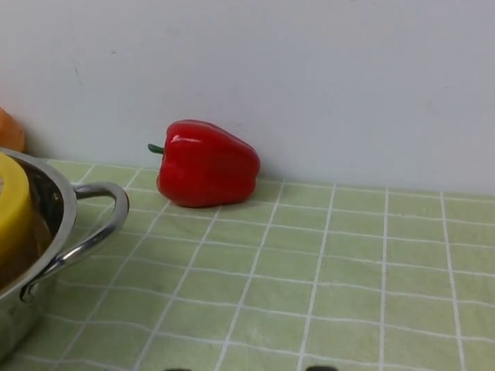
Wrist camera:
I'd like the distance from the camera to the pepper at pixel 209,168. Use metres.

Maybe 0.532 metres.

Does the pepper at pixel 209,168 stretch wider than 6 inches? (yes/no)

no

